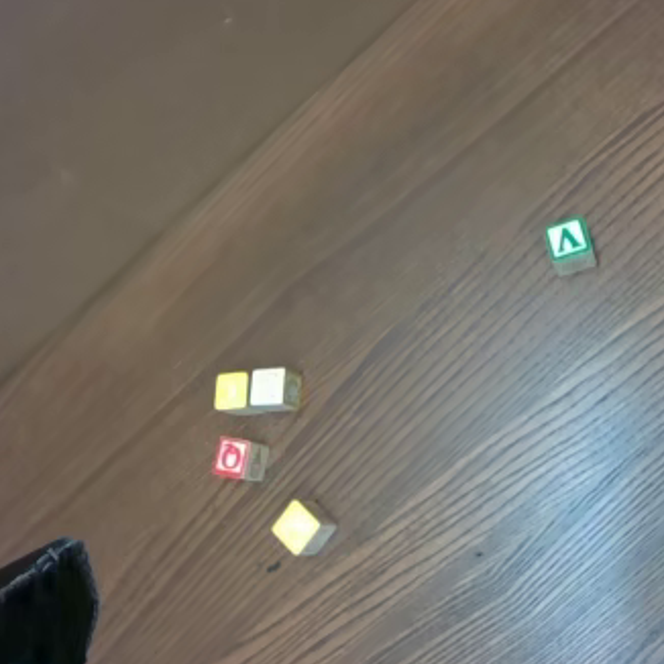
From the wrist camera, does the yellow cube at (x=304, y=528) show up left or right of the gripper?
left
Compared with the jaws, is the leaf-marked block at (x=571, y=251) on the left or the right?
right
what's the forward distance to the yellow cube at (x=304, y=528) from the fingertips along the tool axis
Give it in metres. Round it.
approx. 0.31 metres
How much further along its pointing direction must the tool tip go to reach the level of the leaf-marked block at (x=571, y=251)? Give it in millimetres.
approx. 380 millimetres
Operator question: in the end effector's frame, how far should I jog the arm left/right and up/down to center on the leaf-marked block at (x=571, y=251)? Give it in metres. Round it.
0.11 metres right / 0.07 metres down
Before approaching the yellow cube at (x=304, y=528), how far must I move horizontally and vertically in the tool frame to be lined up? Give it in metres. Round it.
0.08 metres left / 0.26 metres down
